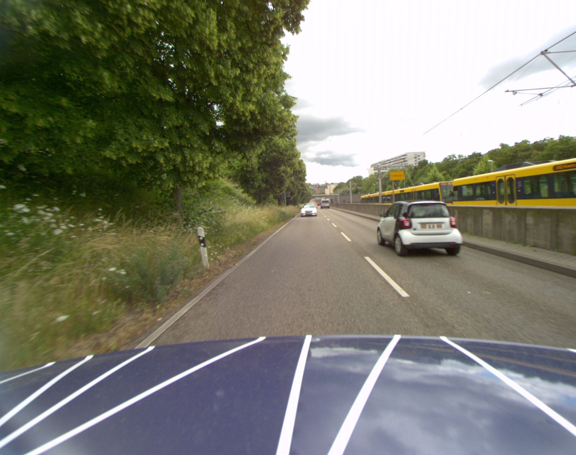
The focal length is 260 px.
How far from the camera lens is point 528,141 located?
53.2 metres

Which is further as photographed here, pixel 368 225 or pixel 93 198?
pixel 368 225

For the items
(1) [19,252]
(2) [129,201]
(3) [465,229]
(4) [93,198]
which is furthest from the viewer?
(2) [129,201]

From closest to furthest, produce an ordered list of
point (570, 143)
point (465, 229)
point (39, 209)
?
point (465, 229), point (39, 209), point (570, 143)

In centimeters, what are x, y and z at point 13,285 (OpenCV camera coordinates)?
(-324, 66, 349)

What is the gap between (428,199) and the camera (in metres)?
24.6

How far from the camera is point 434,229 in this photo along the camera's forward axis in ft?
18.0

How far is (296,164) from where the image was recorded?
72.7 feet

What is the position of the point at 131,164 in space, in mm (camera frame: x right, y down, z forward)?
(-3534, -1466, 6211)

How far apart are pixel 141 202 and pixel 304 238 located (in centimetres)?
669

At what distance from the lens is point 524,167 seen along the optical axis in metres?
12.9

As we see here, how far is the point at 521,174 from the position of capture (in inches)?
499

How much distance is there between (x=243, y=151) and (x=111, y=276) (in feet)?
19.5

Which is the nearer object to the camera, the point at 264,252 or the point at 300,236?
the point at 264,252

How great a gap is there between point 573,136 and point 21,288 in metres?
71.0

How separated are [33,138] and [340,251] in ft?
25.9

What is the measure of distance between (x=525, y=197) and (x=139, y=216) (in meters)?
17.6

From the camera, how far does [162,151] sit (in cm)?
632

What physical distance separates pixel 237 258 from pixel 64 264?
3.95m

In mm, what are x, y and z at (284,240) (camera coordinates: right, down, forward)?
(-87, 547, 11940)

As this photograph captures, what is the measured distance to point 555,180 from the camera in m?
13.2

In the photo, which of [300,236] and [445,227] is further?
[300,236]

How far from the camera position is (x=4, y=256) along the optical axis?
4519mm
